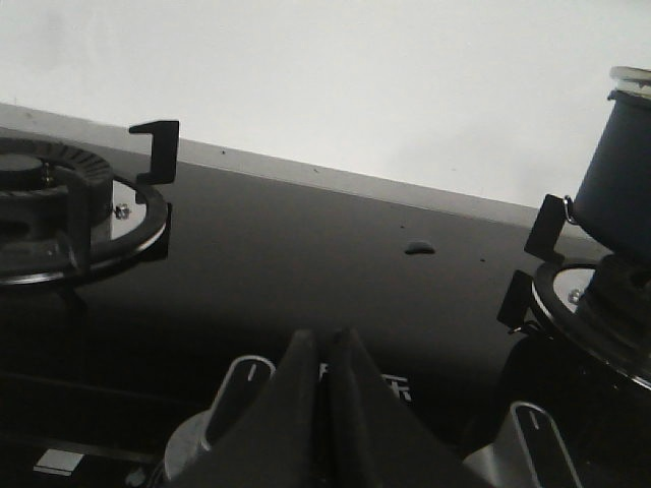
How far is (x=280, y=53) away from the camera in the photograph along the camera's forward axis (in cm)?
52.6

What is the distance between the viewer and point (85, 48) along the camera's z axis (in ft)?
1.729

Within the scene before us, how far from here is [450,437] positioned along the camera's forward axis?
0.218 metres

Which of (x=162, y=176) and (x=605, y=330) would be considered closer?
(x=605, y=330)

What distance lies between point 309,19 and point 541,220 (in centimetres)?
30.1

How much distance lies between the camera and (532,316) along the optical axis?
0.335 m

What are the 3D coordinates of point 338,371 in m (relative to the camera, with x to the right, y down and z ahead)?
(0.002, 0.026, 0.088)

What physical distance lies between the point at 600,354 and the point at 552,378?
50 mm

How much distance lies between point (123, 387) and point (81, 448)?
0.032 metres

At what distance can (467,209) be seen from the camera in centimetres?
53.0

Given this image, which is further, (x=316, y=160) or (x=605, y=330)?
(x=316, y=160)

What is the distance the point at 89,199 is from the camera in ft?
0.894

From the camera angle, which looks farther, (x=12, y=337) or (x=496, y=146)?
(x=496, y=146)

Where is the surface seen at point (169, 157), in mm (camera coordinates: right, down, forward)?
(-122, -52, 391)

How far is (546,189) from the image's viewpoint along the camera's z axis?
57.7 cm

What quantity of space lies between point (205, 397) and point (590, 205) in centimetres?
25.4

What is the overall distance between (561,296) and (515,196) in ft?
0.805

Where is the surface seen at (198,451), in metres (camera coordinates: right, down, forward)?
(-0.028, 0.050, 0.111)

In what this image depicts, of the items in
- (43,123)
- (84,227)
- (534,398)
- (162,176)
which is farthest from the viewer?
(43,123)

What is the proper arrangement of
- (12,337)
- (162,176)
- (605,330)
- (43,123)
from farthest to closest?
1. (43,123)
2. (162,176)
3. (605,330)
4. (12,337)

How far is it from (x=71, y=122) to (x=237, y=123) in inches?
6.83

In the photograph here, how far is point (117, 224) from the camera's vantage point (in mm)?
332

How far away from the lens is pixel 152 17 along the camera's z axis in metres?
0.513
